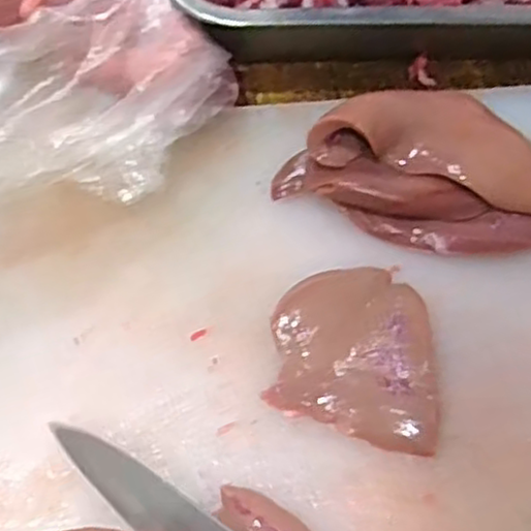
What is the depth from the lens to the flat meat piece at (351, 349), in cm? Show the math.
Edge pixels: (376, 267), (376, 447)
Physical size parallel to the image plane ~ 7.8 cm
Size in the image = 447 - 267 = 180 px
Focal length ~ 740 px
Depth = focal length * physical size / size in the image = 740 * 7.8 / 180 = 32.1 cm
